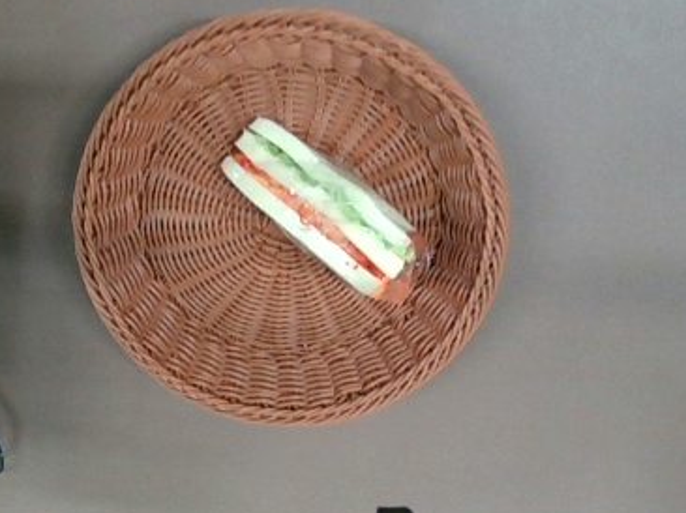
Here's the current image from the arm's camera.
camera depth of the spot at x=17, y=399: 58 cm.
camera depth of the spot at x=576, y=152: 54 cm.
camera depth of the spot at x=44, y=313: 56 cm.
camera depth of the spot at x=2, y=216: 53 cm.
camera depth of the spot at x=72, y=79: 50 cm.
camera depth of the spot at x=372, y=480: 62 cm.
